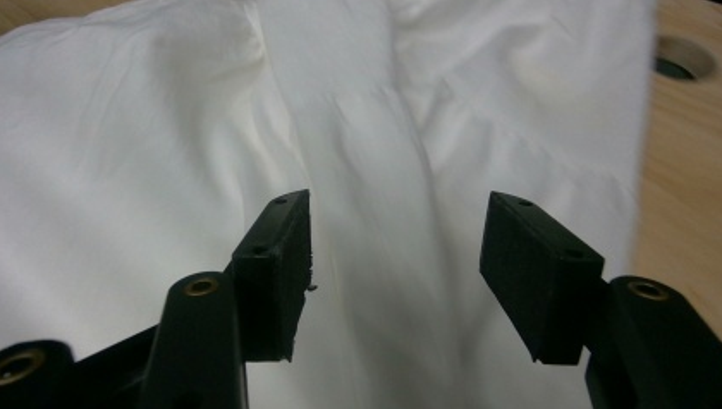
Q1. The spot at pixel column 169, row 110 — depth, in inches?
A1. 8.8in

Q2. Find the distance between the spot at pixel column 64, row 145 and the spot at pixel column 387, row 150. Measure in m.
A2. 0.187m

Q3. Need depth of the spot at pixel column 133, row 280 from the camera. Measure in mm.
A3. 170mm

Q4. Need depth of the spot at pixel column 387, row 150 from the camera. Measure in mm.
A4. 198mm

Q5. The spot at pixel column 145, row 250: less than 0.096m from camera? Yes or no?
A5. no

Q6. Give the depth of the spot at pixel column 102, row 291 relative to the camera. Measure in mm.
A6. 167mm

